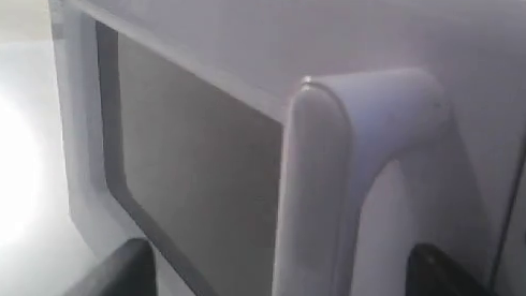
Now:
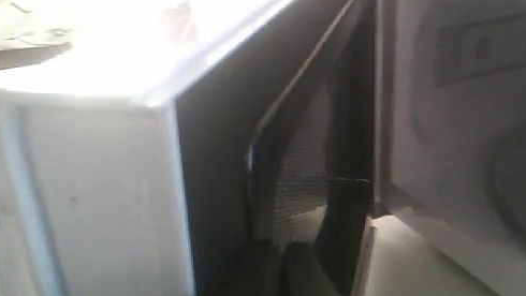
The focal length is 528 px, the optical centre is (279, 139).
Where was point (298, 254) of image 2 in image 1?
on the gripper
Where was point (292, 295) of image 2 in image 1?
on the gripper
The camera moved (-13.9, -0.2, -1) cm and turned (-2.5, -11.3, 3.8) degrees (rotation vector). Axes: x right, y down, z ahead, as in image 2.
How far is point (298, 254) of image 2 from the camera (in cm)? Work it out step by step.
In image 1: it moves with the camera, so can't triangulate
Depth by eye ≈ 10.7 cm
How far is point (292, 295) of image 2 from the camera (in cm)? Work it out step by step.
In image 1: it moves with the camera, so can't triangulate
Depth by eye ≈ 9.3 cm
